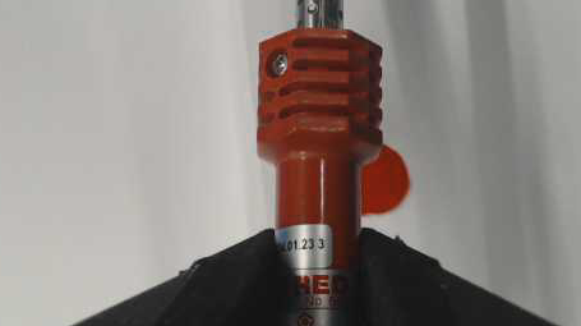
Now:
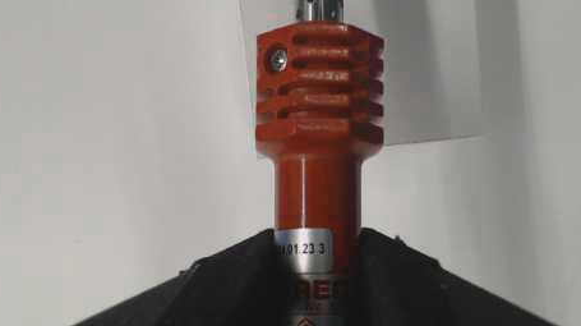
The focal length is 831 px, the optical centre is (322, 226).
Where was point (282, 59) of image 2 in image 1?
moved
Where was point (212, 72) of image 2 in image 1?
hidden
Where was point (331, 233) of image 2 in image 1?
moved
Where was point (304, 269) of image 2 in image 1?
moved
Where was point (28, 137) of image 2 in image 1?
out of view
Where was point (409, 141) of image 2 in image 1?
out of view
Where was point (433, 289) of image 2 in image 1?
on the gripper
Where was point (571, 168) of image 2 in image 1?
out of view
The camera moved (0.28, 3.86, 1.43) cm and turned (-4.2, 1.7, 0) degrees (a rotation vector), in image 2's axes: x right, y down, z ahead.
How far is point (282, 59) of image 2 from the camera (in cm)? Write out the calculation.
Same point in image 1: it moved, so can't triangulate
Depth ≈ 15.5 cm
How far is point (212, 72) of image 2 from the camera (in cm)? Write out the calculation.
Same point in image 1: hidden, so can't triangulate
Depth ≈ 22.2 cm
